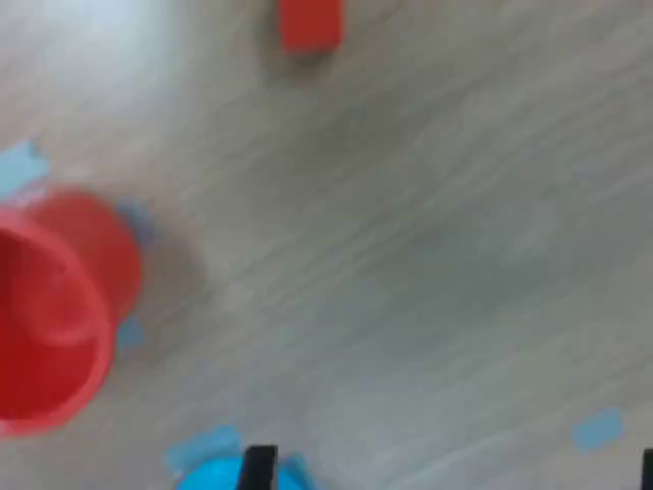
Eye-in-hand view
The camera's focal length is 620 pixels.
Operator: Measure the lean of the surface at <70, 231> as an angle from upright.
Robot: around 9 deg
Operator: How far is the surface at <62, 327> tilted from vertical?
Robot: around 79 deg
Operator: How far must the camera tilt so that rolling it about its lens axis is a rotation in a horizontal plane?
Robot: around 19 deg
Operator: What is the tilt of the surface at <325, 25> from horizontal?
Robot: around 3 deg
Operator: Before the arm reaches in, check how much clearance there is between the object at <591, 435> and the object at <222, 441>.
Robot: around 188 mm
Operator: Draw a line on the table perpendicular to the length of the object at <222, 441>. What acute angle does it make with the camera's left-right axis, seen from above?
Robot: around 71 deg
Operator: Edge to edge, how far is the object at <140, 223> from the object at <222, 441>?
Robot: around 112 mm
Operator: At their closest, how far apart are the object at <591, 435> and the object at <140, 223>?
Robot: around 253 mm
